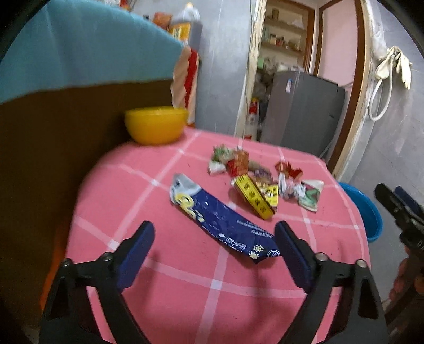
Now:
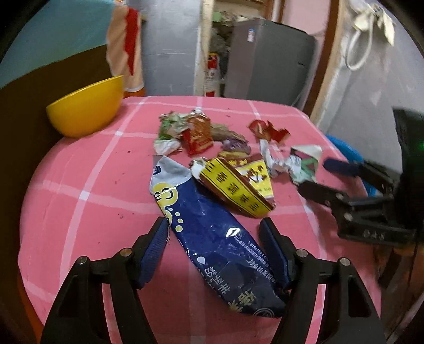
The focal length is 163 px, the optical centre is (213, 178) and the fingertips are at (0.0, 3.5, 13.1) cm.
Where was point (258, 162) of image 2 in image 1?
[274, 186]
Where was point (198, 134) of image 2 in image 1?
[239, 163]
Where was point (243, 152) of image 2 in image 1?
[267, 179]
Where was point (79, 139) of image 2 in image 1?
[146, 145]
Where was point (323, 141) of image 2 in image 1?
[331, 181]
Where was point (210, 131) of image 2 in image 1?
[247, 163]
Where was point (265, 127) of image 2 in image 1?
[286, 167]
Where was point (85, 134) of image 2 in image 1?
[152, 144]
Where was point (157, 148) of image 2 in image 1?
[210, 167]
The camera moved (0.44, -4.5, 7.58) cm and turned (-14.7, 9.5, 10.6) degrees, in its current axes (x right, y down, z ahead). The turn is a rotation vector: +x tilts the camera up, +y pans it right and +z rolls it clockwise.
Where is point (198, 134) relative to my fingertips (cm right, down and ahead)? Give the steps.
Match in image 1: (239, 163)
Lens distortion: too large to triangulate
Depth: about 16.1 cm
Right of the camera: about -1.4 cm
Down from the camera: about -4.5 cm
Offset = (right, down, depth) - fingertips = (-1.4, -4.5, 16.1) - (0.0, 3.5, 13.1) = (-1.4, -8.0, 3.0) cm
Between the fingers? no
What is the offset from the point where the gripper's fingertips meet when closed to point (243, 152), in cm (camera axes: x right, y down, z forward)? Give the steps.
Match in image 1: (267, 179)
Lens distortion: small
Without the rotation = (267, 179) rotated by (14.7, -9.5, -10.6) degrees = (235, 130)
Disparity in y = 130 - 152 = -22 px
Pixels from centre = 130 - 178 = -48 px
Depth = (focal length * move down - pixels from centre * move ahead) / disparity = (163 * (-4.5) - (-48) * 7.58) / (-22) = (-733.5 - (-363.84)) / (-22) = -369.66 / (-22) = 16.8 cm
Right of the camera: about 3.3 cm
Down from the camera: about -2.7 cm
Offset = (right, down, depth) - fingertips = (3.3, -2.7, 16.8) - (0.0, 3.5, 13.1) = (3.3, -6.2, 3.7) cm
Between the fingers? no
